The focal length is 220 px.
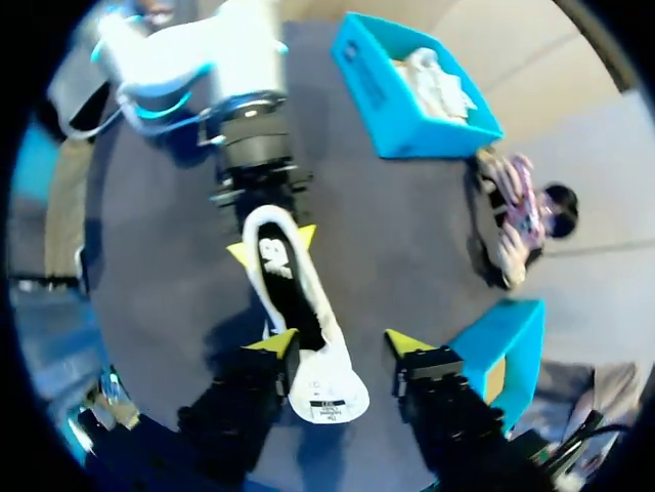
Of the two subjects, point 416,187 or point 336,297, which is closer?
point 336,297

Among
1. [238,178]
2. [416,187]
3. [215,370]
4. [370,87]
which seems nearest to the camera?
[238,178]

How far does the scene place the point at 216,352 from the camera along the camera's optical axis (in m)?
0.27

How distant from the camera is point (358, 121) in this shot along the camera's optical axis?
1.252 feet

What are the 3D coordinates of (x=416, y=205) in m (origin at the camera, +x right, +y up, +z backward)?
(0.146, 0.092, -0.403)

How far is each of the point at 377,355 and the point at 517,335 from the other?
0.954 feet

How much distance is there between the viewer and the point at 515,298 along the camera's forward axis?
47.4 centimetres

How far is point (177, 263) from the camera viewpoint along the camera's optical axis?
0.860 ft

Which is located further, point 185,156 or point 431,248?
point 431,248

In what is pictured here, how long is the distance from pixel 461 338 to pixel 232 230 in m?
0.48

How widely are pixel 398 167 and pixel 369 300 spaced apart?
0.26m

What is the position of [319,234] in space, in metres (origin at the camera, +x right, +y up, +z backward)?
(-0.035, 0.028, -0.338)

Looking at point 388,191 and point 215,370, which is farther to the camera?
point 388,191

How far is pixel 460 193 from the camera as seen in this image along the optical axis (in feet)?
1.49

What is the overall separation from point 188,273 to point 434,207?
0.47 meters

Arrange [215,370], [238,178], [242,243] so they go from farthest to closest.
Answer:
[215,370]
[242,243]
[238,178]

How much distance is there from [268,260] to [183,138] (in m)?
0.29

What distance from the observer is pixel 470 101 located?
1.193 ft

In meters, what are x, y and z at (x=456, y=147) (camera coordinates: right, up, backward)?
(0.255, 0.233, -0.390)

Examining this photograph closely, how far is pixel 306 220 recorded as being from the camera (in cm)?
27.0

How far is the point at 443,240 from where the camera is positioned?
418 mm

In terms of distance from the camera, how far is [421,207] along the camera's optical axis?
16.00 inches

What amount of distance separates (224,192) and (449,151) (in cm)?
45.8
